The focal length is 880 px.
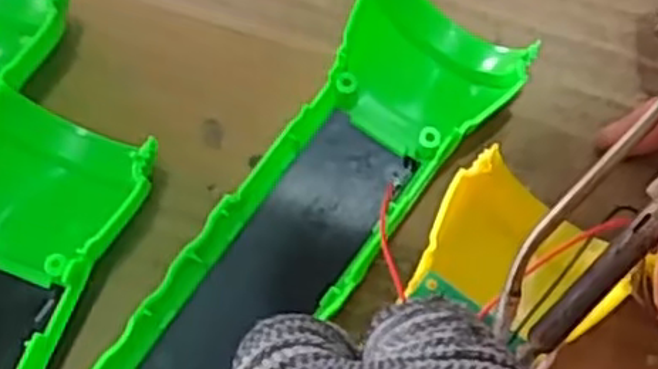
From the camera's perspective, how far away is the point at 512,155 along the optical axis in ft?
0.87

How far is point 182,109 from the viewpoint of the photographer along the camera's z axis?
0.28 meters

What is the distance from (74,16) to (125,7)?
0.02 metres

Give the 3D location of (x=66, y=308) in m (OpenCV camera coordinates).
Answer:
(-0.069, 0.033, 0.239)

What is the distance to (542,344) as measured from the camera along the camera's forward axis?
0.686ft

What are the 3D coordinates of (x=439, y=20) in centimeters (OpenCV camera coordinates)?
(3.4, -5.0, 26.8)

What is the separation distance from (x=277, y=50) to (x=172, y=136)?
4.3 cm

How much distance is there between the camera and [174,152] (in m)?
0.28

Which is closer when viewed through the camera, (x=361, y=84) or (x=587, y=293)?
(x=587, y=293)

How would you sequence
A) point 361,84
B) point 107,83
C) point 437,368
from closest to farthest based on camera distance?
point 437,368 < point 361,84 < point 107,83

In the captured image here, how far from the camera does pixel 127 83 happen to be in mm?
287

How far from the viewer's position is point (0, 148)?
26.0 centimetres

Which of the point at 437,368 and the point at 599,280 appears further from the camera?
the point at 599,280

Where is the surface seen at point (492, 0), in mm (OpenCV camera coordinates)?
(53, -59, 285)

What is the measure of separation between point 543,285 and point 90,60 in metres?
0.16

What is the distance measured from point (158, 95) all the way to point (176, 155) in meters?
0.02

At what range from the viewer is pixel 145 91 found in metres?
0.28

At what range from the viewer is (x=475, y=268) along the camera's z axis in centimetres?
24.9

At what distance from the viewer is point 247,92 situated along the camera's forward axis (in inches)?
10.96

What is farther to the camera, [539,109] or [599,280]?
[539,109]

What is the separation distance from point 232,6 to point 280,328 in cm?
15.4

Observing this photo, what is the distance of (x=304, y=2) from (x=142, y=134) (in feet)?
0.22

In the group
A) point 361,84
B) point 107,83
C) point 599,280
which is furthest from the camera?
point 107,83
